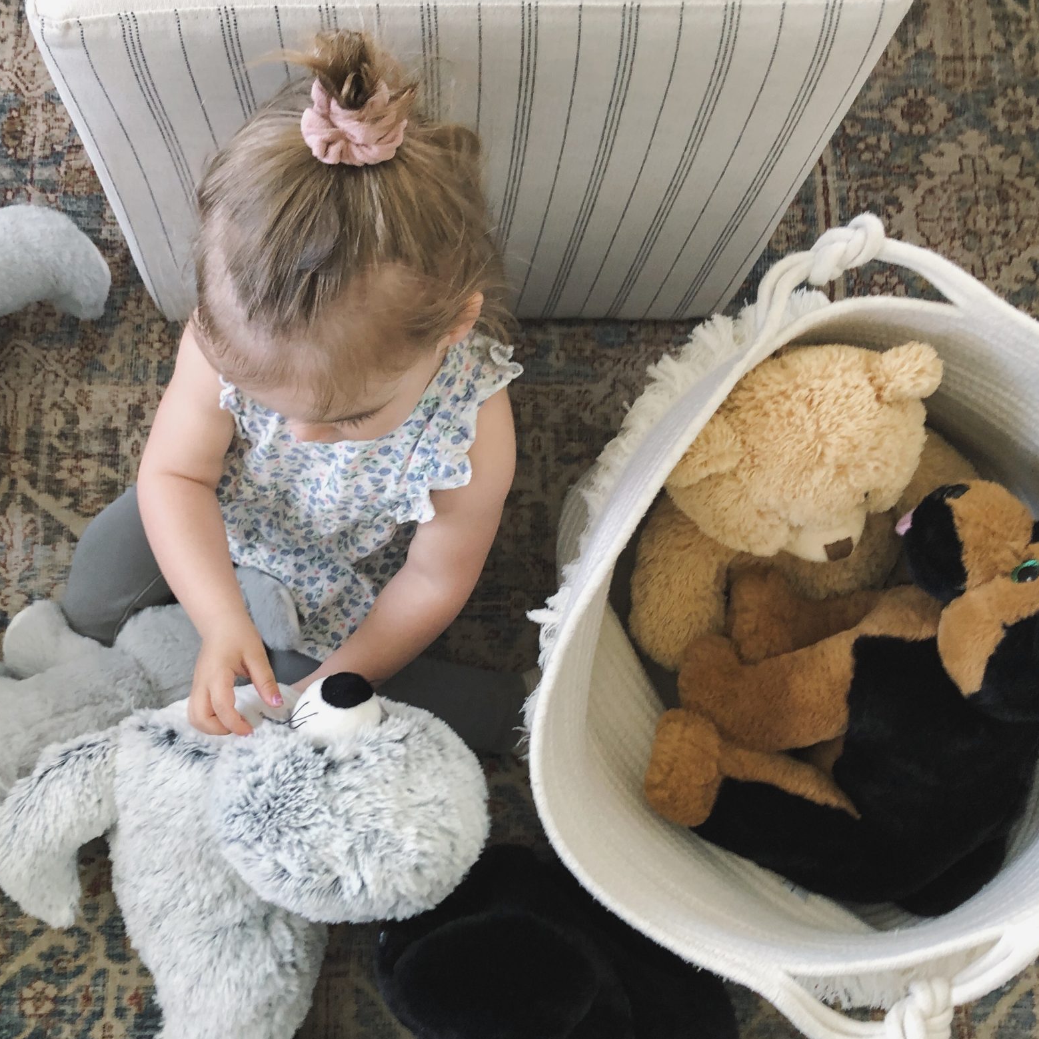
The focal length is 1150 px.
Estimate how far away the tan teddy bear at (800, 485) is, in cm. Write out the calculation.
Edges: (630, 601), (973, 468)
Physical size ≈ 27.1 cm
Size in the image = √((973 − 630)² + (601 − 468)²) = 368 px
Depth = focal length × physical size ÷ size in the image = 1150 × 27.1 ÷ 368 = 84.7 cm
